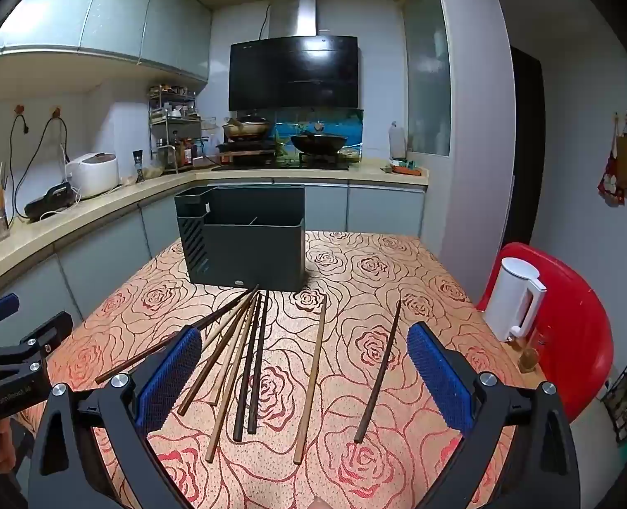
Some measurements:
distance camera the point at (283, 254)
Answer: 38.7 centimeters
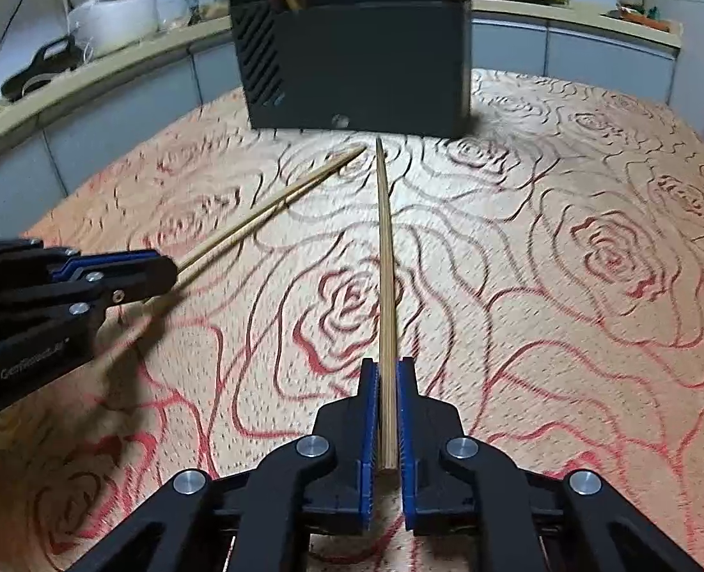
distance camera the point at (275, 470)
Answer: 7.3 centimeters
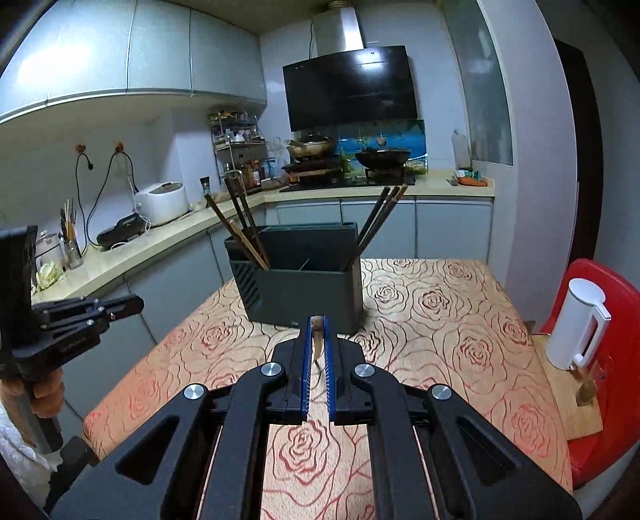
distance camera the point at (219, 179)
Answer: 147.8 centimeters
